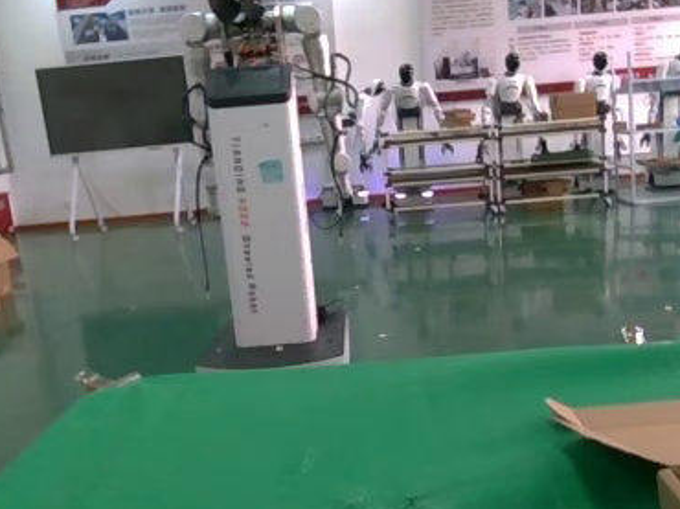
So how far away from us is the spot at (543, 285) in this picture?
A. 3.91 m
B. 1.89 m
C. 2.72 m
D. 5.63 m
A.
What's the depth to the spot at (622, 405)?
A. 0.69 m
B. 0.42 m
A.
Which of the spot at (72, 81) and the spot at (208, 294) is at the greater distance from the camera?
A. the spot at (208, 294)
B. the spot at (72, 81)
B.
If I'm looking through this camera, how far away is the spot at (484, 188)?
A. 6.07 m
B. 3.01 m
A.
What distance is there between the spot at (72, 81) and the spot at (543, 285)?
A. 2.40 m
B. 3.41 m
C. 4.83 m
C.
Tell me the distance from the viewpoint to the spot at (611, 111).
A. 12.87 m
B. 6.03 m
B.
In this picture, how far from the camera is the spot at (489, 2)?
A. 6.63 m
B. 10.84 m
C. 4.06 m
A.
